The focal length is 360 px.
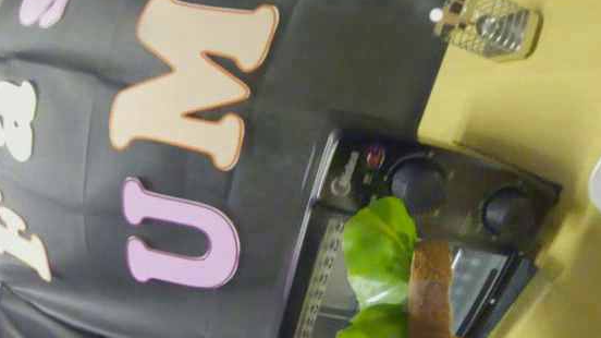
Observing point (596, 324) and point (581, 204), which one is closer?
point (596, 324)

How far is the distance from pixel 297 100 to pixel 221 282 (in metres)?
0.509

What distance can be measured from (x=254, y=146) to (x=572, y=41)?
57.2cm

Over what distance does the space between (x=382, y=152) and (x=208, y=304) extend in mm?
808

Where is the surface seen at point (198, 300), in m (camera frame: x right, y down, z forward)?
(-0.279, 0.363, 0.830)

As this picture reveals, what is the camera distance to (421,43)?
62.5 cm

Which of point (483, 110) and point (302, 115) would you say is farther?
point (302, 115)

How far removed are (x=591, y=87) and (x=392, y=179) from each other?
229 mm

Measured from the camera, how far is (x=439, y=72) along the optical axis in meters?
0.636

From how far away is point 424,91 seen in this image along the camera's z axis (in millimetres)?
653

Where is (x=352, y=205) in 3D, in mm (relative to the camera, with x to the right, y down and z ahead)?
(29, 23, 198)

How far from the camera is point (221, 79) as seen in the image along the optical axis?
0.659 meters

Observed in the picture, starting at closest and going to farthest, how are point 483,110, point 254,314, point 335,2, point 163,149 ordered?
point 483,110
point 335,2
point 163,149
point 254,314

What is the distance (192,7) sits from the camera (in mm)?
625

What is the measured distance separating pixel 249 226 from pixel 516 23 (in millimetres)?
648

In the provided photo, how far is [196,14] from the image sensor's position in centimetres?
62.8

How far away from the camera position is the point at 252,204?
74.0 centimetres

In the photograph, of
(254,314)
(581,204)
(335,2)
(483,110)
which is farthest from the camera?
(254,314)

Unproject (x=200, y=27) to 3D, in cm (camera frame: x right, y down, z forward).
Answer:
(-21.4, -31.3, 63.4)

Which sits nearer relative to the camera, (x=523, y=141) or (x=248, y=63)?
(x=523, y=141)

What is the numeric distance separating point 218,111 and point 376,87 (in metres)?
0.307

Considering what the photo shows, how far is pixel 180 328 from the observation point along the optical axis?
861 millimetres

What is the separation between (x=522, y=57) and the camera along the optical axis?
1.143 ft
